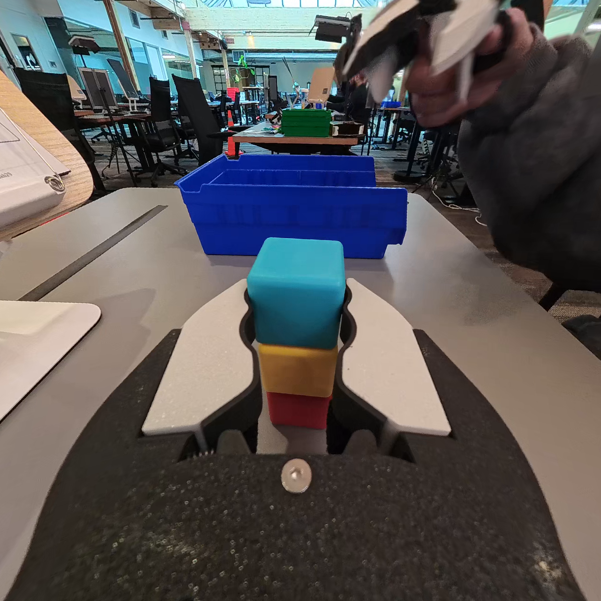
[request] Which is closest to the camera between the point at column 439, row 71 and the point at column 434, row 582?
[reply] point at column 434, row 582
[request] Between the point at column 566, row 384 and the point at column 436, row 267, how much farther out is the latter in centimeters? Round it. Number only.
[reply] 14
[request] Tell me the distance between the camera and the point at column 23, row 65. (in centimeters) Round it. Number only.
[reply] 447
